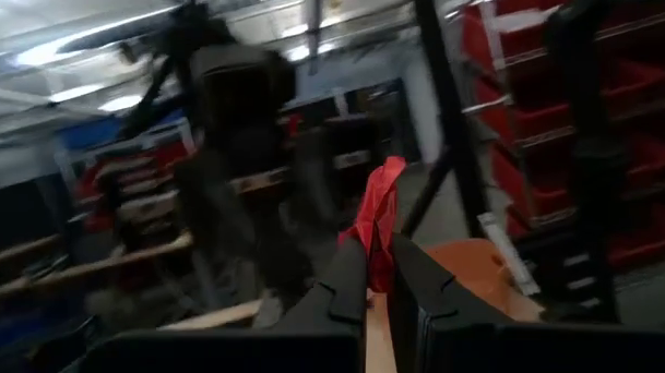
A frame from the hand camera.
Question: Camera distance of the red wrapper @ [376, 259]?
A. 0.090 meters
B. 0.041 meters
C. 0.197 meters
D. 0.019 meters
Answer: A

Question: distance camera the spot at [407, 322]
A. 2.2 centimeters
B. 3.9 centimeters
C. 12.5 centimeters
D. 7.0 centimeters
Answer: D

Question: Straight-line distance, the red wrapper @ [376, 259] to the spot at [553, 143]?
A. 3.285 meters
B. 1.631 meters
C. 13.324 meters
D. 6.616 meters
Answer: B

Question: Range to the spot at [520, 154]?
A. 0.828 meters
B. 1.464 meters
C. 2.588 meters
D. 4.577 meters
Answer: B

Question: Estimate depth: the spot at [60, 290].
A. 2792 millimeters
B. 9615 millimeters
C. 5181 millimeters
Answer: A

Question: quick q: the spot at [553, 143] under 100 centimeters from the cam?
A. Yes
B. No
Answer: B

